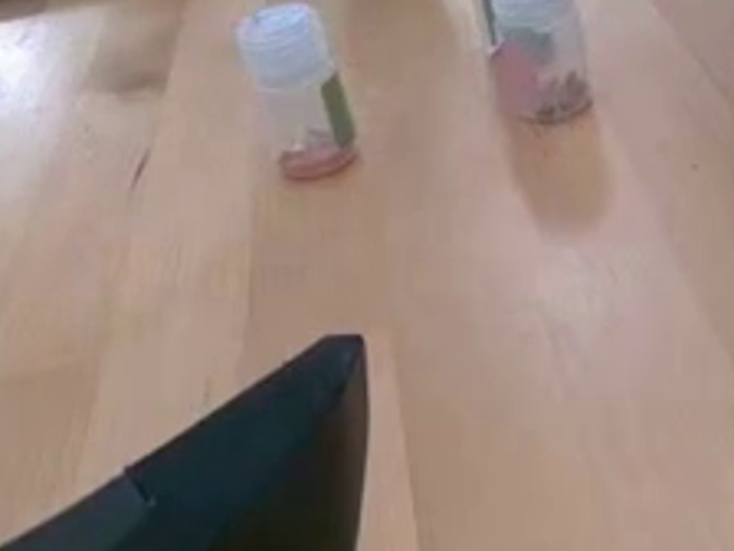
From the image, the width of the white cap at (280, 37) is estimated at 1.2 inches.
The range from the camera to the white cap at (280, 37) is 15.5 inches.
